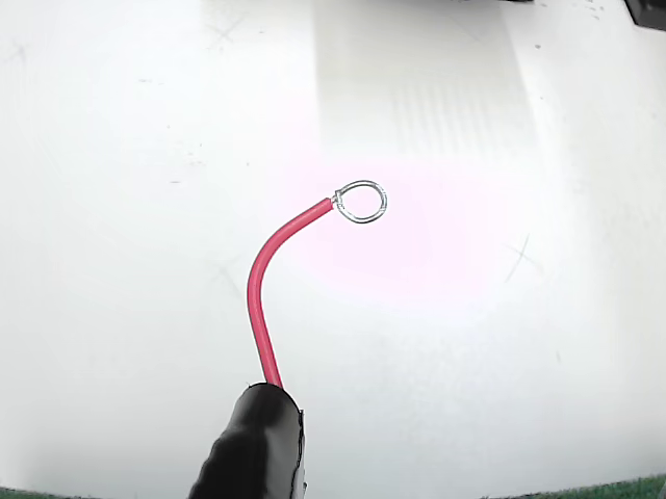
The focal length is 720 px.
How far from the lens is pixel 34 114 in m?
0.284

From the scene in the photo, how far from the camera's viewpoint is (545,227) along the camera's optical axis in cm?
27.0

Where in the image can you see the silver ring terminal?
[362,202]

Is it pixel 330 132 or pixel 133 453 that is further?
pixel 330 132

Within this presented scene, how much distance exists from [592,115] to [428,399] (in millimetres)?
146

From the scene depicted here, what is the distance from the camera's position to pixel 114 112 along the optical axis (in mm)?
285

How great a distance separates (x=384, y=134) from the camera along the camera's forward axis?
283mm

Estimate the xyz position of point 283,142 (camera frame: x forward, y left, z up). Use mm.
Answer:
(281, 27, 43)

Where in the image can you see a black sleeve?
(254,447)

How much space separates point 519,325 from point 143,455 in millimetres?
141

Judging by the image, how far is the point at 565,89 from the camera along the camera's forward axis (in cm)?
29.9

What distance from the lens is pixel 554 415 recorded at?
0.784ft

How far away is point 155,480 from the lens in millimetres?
222

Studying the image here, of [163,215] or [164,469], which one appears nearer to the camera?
[164,469]

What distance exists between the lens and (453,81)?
29.7 cm

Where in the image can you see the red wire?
[256, 303]

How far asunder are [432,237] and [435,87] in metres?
0.071

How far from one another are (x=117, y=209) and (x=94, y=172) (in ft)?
0.072

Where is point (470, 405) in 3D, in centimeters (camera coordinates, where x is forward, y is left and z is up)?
(24.0, -4.1, -5.3)

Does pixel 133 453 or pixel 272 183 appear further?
pixel 272 183
